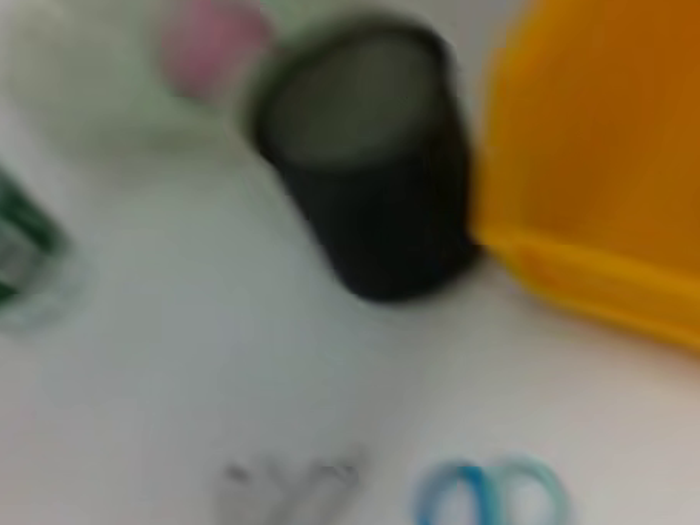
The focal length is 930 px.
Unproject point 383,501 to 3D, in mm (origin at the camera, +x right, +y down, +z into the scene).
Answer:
(13, 90, 356)

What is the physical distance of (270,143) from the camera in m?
0.357

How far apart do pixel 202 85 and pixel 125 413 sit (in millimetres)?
189

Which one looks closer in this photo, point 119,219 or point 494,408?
point 494,408

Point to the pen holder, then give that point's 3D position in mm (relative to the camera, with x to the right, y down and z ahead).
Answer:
[365, 174], at (6, -32, 335)

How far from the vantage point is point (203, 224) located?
478 mm

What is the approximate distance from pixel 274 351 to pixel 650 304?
16.6cm

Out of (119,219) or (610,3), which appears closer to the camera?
(610,3)

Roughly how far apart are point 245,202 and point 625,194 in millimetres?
191

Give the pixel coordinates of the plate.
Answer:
(99,83)

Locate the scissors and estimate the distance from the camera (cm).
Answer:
(488, 521), 33.7 cm

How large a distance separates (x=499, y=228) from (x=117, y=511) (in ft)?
0.638

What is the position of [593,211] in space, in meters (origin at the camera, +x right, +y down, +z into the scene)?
(0.104, -0.022, 0.396)

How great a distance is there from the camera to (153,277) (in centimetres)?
46.5

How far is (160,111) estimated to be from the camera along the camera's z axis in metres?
0.497

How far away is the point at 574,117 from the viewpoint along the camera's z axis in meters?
0.378

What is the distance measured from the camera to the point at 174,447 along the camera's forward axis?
400 mm

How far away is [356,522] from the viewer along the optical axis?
0.355 meters

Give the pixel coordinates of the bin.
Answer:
(666,127)

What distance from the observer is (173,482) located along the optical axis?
39.0 centimetres
